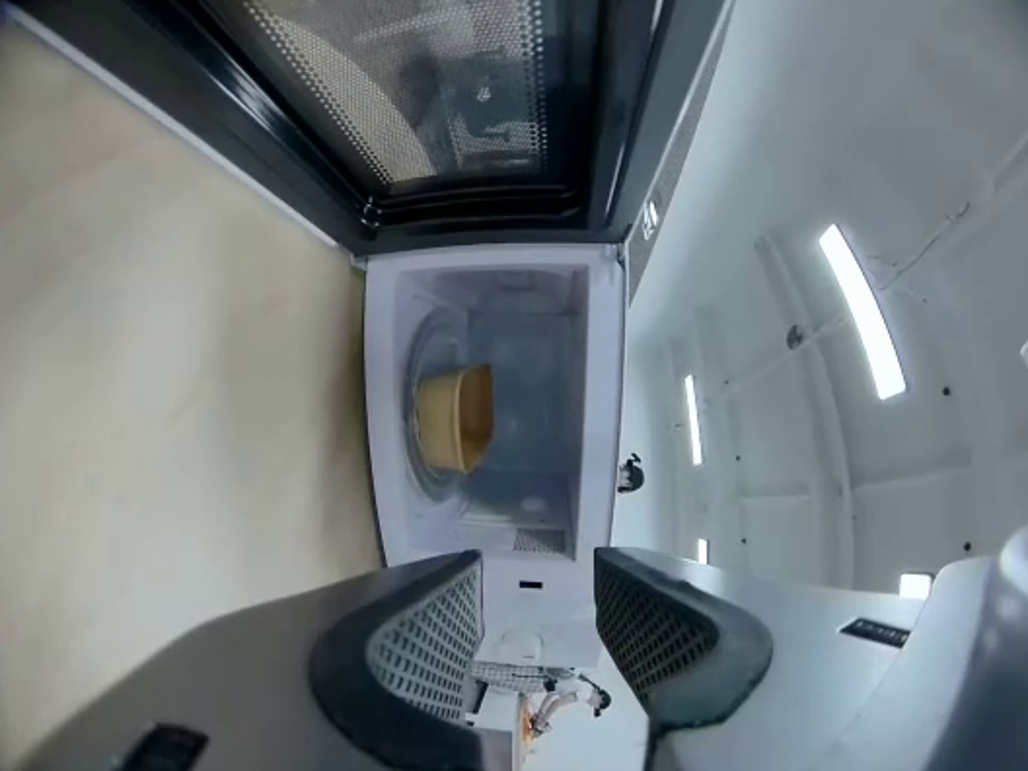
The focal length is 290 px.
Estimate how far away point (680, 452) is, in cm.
468.1
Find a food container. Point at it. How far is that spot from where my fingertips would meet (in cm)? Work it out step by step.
Where the fingertips would meet: pixel (558, 542), depth ≈ 11.0 cm
Food container: pixel (454, 421), depth ≈ 28.1 cm
Ahead = object depth - fingertip depth = 28.1 - 11.0 = 17.1 cm
Right of the fingertips ≈ -9.0 cm
Down from the fingertips ≈ -3.9 cm
Total distance = √(ahead² + right² + down²) = √(17.1² + (-9.0)² + (-3.9)²) = 19.7 cm
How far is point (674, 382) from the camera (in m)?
4.914
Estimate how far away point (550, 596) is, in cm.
26.2
